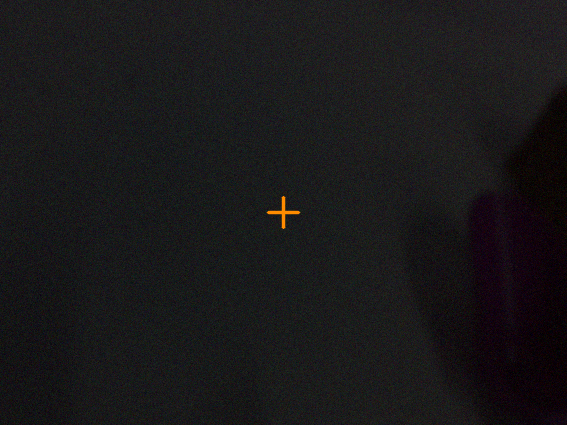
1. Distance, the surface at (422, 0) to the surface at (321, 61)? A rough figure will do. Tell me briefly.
22 centimetres or so.
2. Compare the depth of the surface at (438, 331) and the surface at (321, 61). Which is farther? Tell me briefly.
The surface at (321, 61).
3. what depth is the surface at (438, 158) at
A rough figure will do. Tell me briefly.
34 centimetres or so.
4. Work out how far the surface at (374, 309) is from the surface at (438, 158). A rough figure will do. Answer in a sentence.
I get 14 centimetres.
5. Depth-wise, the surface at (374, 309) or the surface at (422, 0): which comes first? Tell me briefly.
Going with the surface at (374, 309).
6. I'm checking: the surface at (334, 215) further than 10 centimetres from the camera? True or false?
true
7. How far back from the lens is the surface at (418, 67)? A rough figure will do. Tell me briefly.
Approximately 41 centimetres.
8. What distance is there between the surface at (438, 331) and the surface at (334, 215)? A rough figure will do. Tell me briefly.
Estimated: 9 centimetres.
